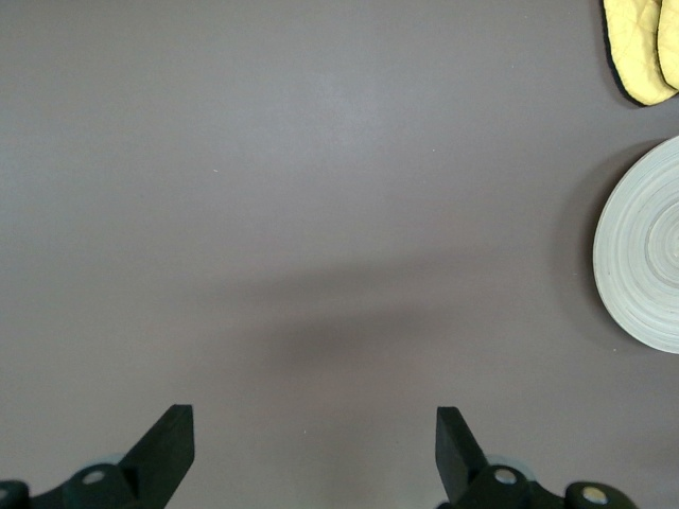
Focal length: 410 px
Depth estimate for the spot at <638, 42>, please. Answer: ~19.1 inches
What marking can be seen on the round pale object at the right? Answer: It has fine concentric rings running around it.
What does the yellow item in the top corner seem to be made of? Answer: Quilted or padded fabric
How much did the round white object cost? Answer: The photo can't tell us that.
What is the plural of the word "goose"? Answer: Geese
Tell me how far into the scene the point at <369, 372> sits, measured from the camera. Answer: ~22.8 inches
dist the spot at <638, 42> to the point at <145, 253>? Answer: ~26.2 inches
